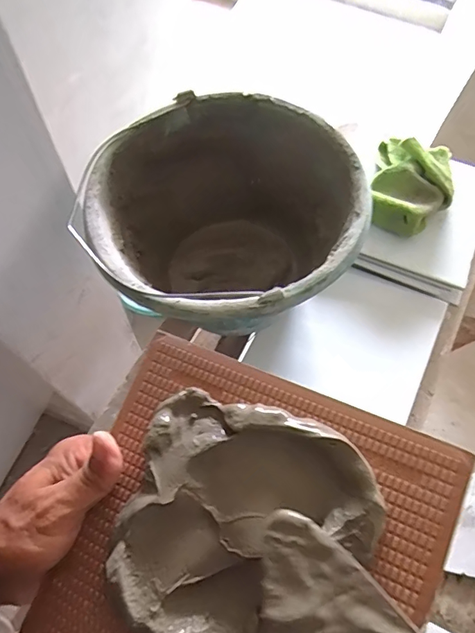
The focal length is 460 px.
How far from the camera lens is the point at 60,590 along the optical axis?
0.267 meters

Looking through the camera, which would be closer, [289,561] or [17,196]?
[289,561]

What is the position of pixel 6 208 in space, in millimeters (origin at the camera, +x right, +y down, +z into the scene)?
(-201, -93, 396)

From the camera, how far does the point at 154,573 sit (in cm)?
24.7

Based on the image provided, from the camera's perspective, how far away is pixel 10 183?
0.385 metres

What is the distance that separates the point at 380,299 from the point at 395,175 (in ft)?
0.537

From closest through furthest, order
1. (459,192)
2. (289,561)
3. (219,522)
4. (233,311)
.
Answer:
1. (289,561)
2. (219,522)
3. (233,311)
4. (459,192)

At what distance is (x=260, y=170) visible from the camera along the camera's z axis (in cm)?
55.2

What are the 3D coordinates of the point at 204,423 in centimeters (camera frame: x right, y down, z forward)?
(-2.0, 6.4, 27.2)

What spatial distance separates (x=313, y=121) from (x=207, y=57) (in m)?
1.147

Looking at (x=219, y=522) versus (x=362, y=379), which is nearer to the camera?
(x=219, y=522)

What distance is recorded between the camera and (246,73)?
1.591 m

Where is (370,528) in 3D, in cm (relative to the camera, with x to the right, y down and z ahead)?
(6.7, 10.7, 23.0)

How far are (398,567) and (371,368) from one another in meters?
0.339

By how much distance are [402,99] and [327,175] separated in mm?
2020

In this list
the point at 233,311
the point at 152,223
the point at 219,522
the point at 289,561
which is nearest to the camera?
the point at 289,561

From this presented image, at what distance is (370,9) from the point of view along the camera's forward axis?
204.0cm

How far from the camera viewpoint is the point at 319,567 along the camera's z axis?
0.667ft

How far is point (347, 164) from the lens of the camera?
464 millimetres

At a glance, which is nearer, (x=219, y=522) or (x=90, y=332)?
(x=219, y=522)

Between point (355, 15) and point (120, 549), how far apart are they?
2.435m

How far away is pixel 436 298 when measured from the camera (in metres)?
0.566

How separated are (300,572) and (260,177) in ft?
1.491
